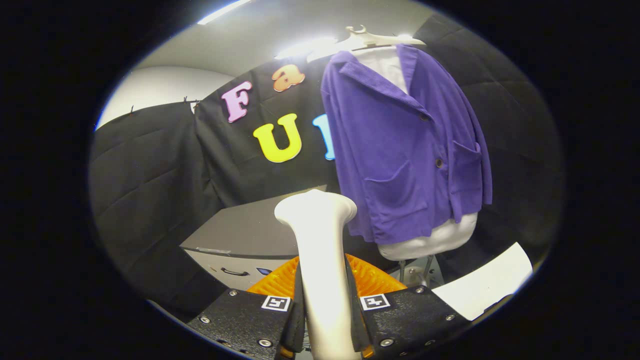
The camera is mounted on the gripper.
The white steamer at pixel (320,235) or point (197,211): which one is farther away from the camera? point (197,211)
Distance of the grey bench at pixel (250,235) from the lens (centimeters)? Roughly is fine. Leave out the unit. 34
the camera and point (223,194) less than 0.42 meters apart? nope
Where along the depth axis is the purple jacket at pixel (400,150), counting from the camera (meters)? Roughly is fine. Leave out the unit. 0.34
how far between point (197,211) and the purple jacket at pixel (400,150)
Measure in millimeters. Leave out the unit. 1179
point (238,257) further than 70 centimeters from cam nope
